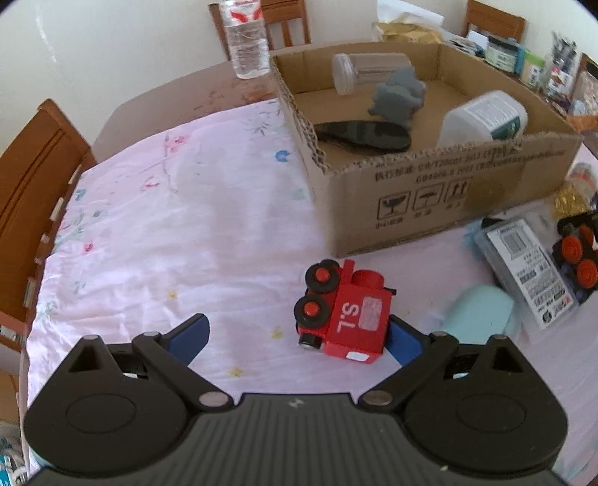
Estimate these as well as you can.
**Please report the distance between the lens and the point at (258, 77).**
That's 40.0 cm.

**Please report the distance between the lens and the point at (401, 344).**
That's 11.3 cm.

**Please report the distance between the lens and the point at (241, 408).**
That's 5.5 cm.

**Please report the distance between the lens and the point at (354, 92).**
That's 27.9 cm.

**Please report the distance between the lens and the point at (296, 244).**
That's 19.4 cm.

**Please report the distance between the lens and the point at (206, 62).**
That's 95.8 cm.

